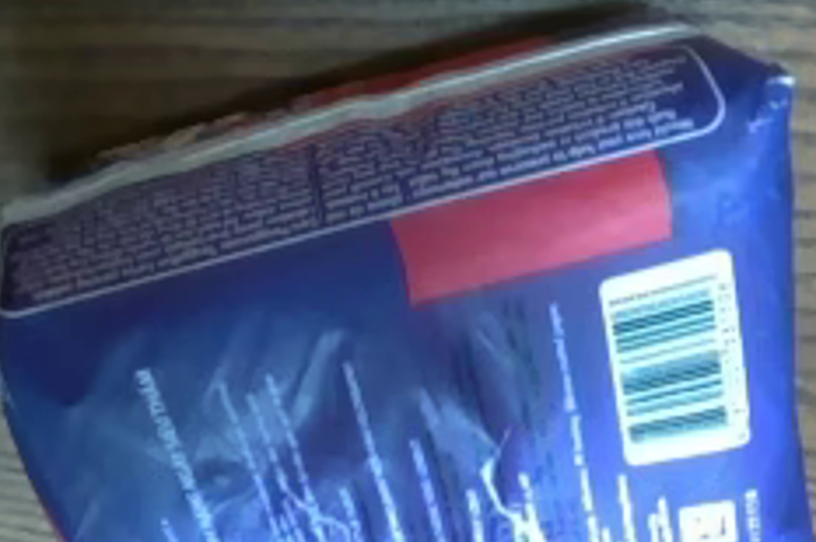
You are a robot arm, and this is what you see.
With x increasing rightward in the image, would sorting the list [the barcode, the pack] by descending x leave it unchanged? yes
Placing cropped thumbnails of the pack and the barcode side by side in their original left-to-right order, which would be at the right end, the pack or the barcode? the barcode
